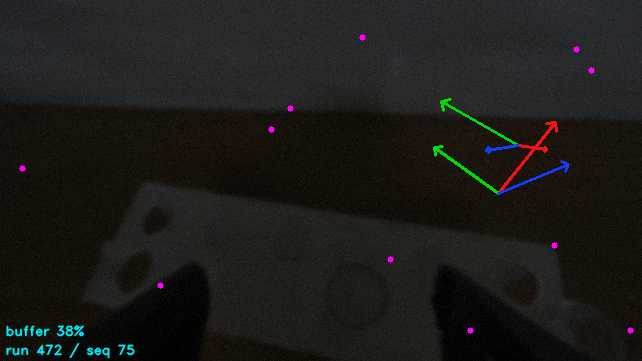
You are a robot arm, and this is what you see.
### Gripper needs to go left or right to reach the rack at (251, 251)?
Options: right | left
left

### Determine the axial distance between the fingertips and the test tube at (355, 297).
0.016 m

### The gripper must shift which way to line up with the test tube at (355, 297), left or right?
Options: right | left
right

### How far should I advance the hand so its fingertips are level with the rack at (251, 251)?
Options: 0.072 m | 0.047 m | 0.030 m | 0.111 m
0.030 m

